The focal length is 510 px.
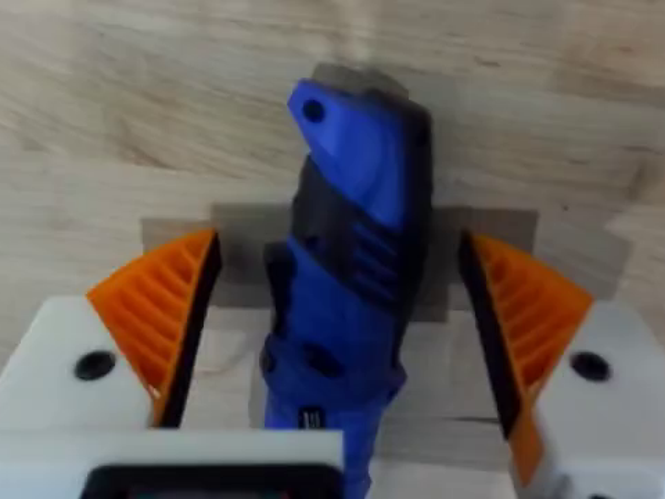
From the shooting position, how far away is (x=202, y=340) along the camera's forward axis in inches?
8.80

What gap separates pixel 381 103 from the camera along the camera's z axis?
0.583ft

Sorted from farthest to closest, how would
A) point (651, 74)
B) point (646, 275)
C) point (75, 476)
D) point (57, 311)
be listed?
point (646, 275)
point (651, 74)
point (57, 311)
point (75, 476)

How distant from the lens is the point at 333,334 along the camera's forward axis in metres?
0.173

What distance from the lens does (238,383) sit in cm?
23.3

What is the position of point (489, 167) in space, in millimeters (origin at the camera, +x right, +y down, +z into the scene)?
(59, -31, 191)

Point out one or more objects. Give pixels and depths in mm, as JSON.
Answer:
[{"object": "screwdriver", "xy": [345, 264], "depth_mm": 167}]

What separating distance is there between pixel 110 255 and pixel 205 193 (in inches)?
1.96

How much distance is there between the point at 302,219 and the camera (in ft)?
0.623

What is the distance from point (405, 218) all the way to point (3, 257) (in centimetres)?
16.5

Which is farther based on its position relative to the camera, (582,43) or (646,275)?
(646,275)

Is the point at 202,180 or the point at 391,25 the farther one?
the point at 202,180

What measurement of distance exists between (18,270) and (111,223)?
0.047 meters

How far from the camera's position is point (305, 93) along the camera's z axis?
0.565 feet

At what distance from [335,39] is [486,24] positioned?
52 mm

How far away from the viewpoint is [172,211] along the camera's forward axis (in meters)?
0.201

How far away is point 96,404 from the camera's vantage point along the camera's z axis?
12.5 centimetres

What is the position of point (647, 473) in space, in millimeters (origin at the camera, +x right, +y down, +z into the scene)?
(71, 51, 115)
